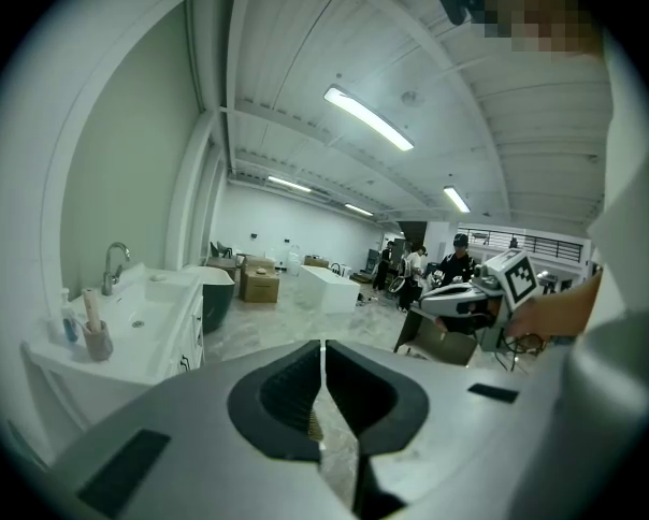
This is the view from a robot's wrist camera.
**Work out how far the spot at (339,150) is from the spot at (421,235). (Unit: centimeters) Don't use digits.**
Four hundred eight centimetres.

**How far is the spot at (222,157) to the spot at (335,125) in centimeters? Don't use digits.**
Two hundred forty-two centimetres.

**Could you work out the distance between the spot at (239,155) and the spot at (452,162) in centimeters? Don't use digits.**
Four hundred sixteen centimetres.

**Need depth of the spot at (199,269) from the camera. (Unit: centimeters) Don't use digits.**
Two hundred three centimetres.

